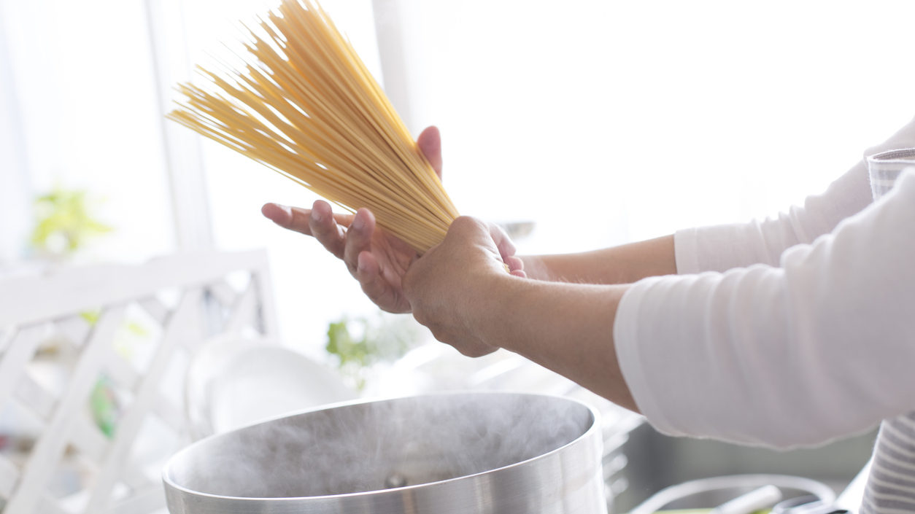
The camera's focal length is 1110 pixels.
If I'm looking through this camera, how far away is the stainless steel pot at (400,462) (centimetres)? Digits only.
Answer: 72.3
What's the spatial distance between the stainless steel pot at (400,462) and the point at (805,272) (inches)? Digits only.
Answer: 12.1
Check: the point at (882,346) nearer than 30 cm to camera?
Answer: No.
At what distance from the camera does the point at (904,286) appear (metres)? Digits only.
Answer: 0.503
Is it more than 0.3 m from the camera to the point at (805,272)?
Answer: Yes.
